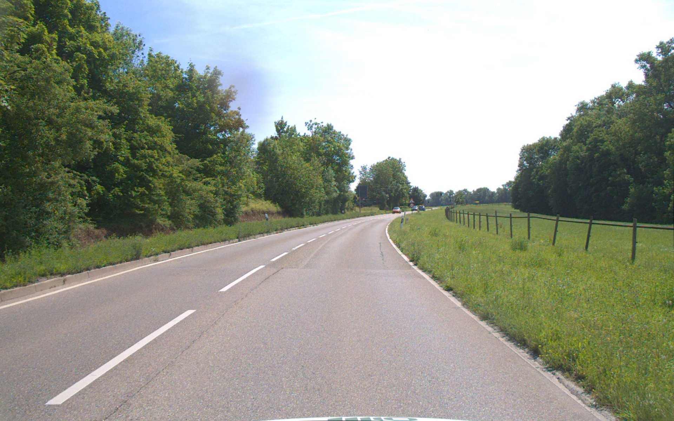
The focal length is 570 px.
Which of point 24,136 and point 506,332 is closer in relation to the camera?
point 506,332

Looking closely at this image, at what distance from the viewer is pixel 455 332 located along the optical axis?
6.89m

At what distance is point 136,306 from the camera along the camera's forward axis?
8.62 meters

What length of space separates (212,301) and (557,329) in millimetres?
5277

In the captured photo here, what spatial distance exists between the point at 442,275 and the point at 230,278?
448 centimetres

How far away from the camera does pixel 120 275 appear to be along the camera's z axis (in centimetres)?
1250

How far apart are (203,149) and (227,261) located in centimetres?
2934

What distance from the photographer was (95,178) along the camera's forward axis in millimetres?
23715

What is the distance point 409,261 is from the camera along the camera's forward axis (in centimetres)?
1593

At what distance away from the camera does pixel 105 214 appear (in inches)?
961

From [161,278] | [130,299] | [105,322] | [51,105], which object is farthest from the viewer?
[51,105]

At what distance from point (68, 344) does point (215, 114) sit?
37.2 m

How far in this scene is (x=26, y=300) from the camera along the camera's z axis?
9017 millimetres

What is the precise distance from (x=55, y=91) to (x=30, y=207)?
346 centimetres

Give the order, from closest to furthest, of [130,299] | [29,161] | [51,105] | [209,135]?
[130,299], [29,161], [51,105], [209,135]

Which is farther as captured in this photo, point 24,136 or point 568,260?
point 24,136

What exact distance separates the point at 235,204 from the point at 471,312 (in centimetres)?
3191

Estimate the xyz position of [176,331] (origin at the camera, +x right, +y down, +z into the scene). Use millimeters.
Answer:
(-1998, 1428, 6812)

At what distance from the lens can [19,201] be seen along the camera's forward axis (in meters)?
16.2

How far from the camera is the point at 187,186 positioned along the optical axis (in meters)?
33.7

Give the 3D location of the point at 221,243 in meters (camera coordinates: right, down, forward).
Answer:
(-4.98, 1.42, 23.30)

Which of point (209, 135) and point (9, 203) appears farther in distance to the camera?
point (209, 135)

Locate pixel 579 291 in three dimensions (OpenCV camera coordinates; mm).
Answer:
(4140, 1414, 9914)
